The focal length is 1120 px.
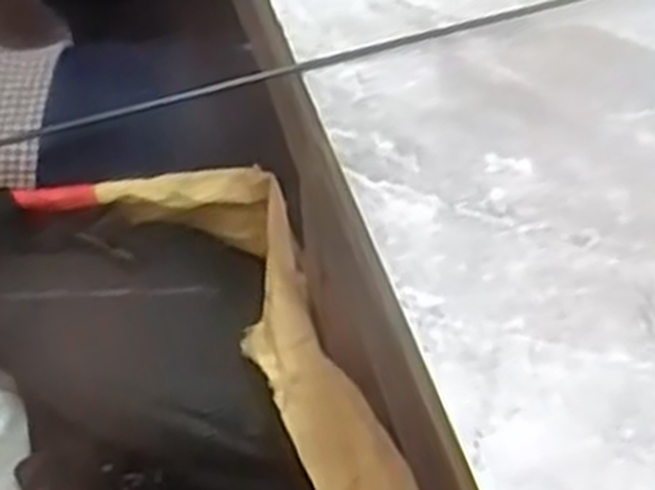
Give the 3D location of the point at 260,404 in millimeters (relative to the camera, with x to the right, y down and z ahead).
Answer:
(-34, 81, 575)

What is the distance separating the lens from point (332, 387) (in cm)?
53.0

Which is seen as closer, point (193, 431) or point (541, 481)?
point (541, 481)

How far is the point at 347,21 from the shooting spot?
0.443 meters

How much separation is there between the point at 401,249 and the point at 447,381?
0.050m

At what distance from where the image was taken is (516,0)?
1.470 feet

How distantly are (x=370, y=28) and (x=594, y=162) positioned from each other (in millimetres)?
105

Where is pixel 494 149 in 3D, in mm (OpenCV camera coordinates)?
(56, -33, 390)

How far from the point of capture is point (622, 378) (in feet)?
1.076

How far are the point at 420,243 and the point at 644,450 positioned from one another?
9.1 centimetres

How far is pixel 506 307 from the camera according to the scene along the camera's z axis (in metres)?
0.345

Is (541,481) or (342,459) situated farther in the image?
(342,459)

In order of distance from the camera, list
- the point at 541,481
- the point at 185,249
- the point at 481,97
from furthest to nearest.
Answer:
the point at 185,249, the point at 481,97, the point at 541,481

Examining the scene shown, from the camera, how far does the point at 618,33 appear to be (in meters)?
0.432

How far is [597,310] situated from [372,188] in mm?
83

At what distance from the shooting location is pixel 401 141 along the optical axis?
39.5 cm

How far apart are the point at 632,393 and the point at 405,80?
14.8cm

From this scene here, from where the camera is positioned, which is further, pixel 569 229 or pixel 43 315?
pixel 43 315

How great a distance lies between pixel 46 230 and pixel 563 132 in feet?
1.116

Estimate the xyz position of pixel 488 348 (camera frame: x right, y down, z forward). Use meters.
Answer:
(0.046, 0.030, 0.334)

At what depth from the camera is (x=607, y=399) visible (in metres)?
0.323

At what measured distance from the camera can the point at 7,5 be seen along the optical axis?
84.3 centimetres

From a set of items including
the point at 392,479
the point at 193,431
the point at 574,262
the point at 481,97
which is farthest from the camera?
the point at 193,431
